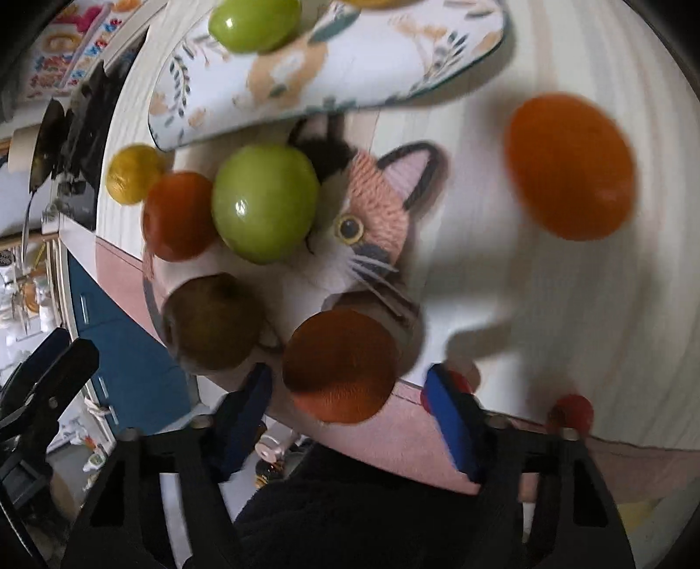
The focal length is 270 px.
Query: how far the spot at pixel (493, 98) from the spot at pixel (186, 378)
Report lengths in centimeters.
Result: approximately 176.2 cm
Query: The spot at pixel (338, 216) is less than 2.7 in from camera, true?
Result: no
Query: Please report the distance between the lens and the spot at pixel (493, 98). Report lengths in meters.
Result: approximately 0.095 m
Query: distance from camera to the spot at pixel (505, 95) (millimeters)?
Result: approximately 91 mm
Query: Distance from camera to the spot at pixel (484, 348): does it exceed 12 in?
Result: no
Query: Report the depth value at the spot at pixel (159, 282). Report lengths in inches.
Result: approximately 9.0 in
